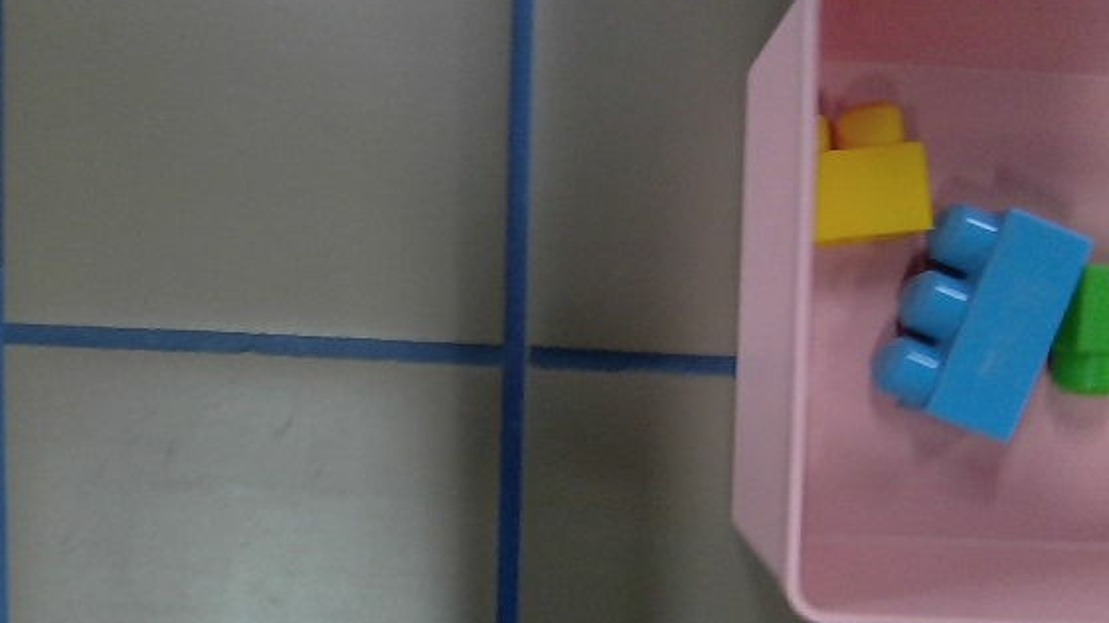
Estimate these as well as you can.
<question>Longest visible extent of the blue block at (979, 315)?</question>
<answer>I'd put the blue block at (979, 315) at 9.5 centimeters.</answer>
